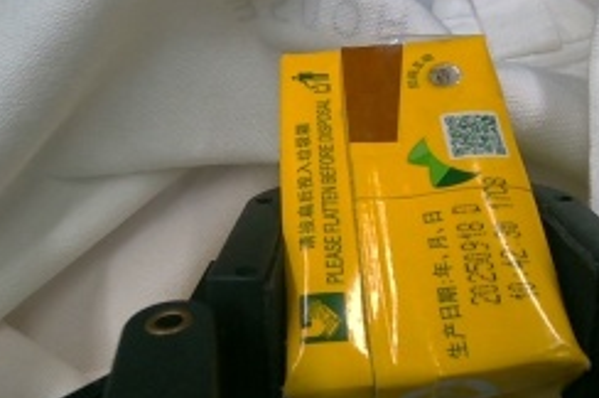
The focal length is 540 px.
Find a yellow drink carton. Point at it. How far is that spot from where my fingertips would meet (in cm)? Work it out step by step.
Where the fingertips would meet: at (404, 220), depth ≈ 11.2 cm
Yellow drink carton: at (433, 347), depth ≈ 6.7 cm
Ahead = object depth - fingertip depth = 6.7 - 11.2 = -4.5 cm
Right of the fingertips ≈ 0.0 cm
Down from the fingertips ≈ 1.3 cm
Distance = √(ahead² + right² + down²) = √((-4.5)² + 0.0² + 1.3²) = 4.7 cm
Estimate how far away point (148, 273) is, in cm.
17.0
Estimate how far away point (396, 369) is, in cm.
6.6
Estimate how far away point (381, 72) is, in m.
0.083
